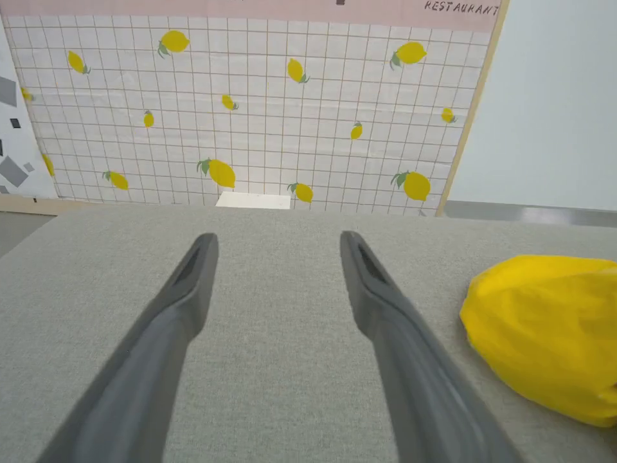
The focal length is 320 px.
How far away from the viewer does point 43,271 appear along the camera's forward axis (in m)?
0.301

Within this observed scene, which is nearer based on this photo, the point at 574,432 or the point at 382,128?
the point at 574,432

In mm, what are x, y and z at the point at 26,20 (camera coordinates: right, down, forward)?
(-725, -549, 678)

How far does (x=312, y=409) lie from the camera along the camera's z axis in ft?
0.708

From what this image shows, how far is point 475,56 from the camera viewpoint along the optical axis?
0.805 meters

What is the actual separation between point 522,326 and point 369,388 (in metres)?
0.117

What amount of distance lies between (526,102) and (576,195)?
0.442 m

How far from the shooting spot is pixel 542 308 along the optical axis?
0.780ft

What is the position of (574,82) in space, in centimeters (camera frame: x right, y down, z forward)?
(82.1, -46.0, 101.9)

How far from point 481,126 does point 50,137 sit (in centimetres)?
136.8

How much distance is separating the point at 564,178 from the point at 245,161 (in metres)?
1.128

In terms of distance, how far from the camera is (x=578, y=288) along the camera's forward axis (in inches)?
9.23

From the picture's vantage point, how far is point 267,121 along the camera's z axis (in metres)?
0.860

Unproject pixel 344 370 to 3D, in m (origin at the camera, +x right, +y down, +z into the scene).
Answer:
(0.027, 0.104, 0.242)

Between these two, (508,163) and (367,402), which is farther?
(508,163)

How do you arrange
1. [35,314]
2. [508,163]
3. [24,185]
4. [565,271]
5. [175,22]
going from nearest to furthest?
[35,314] → [565,271] → [175,22] → [24,185] → [508,163]

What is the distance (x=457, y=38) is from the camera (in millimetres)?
781

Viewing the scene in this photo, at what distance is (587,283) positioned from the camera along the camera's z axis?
23.3 centimetres

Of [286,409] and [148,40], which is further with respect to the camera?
[148,40]

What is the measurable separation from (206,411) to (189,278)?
16.6 cm

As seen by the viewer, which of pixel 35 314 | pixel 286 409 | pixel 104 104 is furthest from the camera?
pixel 104 104

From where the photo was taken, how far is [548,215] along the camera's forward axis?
1.268 m

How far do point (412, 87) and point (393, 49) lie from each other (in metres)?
0.109
